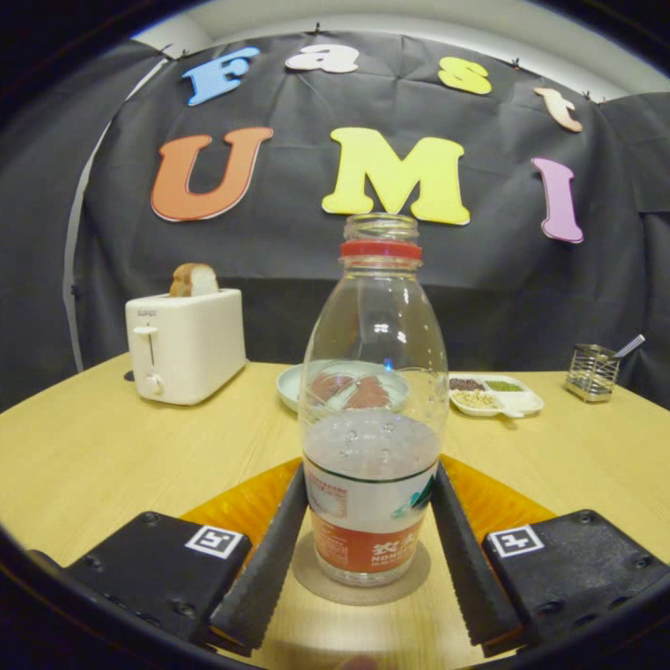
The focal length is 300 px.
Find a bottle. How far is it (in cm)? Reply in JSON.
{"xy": [373, 406], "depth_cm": 10.0}
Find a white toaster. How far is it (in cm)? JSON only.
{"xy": [183, 328], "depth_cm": 34.0}
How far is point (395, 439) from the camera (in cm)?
10.1
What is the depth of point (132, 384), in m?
0.407
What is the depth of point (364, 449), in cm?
10.0
